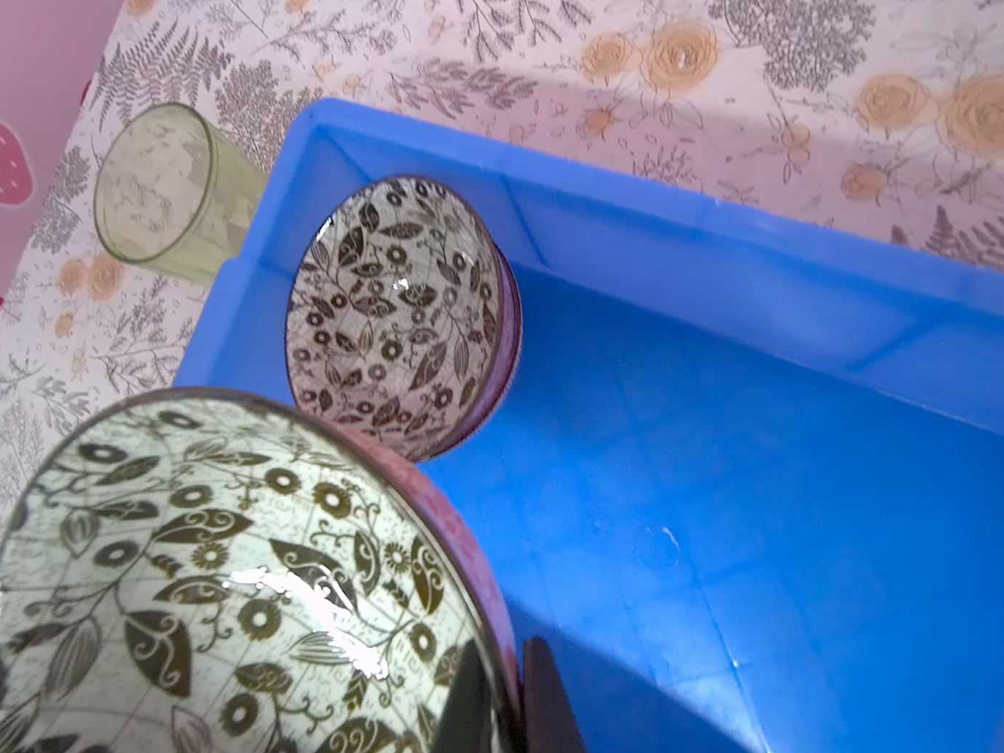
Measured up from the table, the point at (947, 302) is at 0.10 meters.
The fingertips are 0.16 meters off the table.
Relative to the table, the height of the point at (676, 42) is 0.00 meters.
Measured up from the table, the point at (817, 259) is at 0.10 meters.
